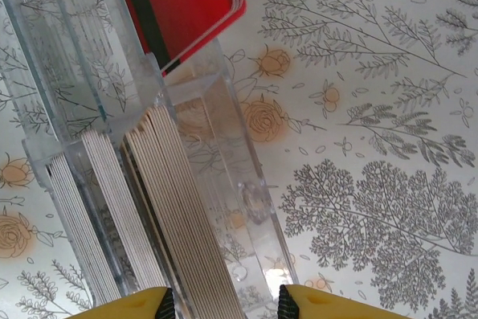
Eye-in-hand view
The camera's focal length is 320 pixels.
Determine if the red card at (181, 20) is positioned left of the end effector. Return a boolean.
true
How far ahead, along the approach direction, is the red card at (181, 20) from the gripper fingers? Reply in plain English.
Roughly 4.9 centimetres.
State the up/down offset of the red card at (181, 20) from the gripper's pointing line in the gripper frame. Reply in plain English.
7.6 centimetres up.
